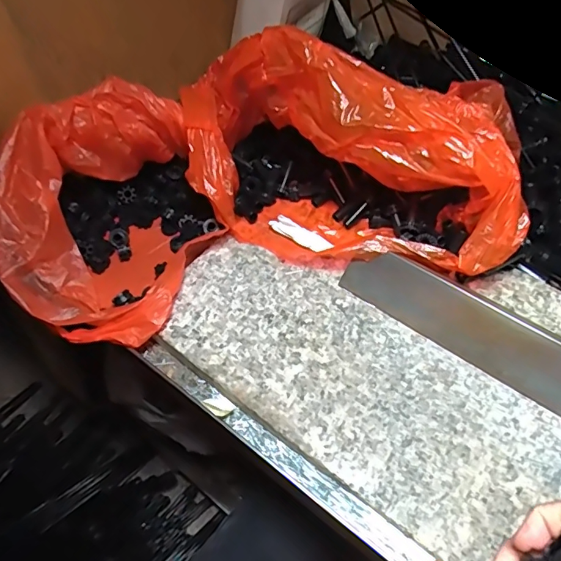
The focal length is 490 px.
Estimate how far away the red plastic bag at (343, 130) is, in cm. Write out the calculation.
Edge pixels: (184, 126), (519, 150)
Actual span ≈ 31.0 cm
Apparent span = √((519 - 184)² + (150 - 126)²) = 336 px
Distance from the camera = focal length · actual span / apparent span = 490 · 31.0 / 336 = 45.2 cm
